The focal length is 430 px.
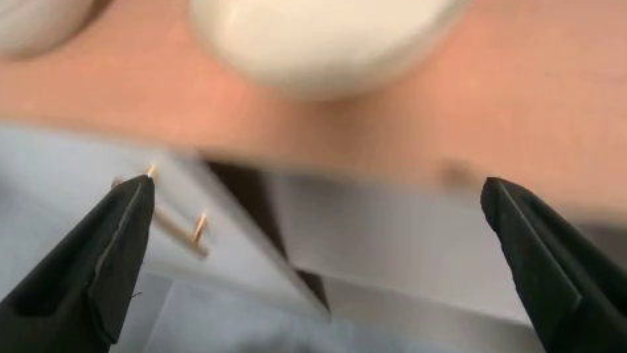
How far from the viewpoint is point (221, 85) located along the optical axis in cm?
23.0

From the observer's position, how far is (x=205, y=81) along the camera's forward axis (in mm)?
235

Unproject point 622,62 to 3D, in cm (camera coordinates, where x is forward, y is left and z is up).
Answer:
(18.3, -12.5, 4.6)

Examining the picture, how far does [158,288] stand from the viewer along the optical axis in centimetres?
101.0

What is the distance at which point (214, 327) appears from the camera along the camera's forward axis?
39.81 inches

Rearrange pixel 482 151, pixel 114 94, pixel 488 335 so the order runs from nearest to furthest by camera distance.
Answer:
pixel 482 151, pixel 114 94, pixel 488 335

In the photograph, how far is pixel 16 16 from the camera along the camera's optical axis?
0.731 ft

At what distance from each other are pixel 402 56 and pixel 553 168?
7.7 cm

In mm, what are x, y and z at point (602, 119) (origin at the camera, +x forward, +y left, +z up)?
(176, -113, 22)

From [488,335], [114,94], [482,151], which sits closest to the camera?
[482,151]

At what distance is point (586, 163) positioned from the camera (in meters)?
0.171

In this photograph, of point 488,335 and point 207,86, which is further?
point 488,335

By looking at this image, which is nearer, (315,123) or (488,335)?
(315,123)

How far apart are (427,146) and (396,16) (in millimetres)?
72

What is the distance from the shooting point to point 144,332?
98.2 centimetres

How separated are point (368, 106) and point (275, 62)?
0.179ft

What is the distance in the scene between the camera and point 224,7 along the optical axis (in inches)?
9.44

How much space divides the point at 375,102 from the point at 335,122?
20 millimetres

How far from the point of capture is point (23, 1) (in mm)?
219

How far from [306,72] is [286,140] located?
0.035 m

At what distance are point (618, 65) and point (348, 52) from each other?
0.113 meters

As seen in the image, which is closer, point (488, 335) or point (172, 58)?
point (172, 58)

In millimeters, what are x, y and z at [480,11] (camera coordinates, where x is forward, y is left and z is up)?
(207, -77, 76)
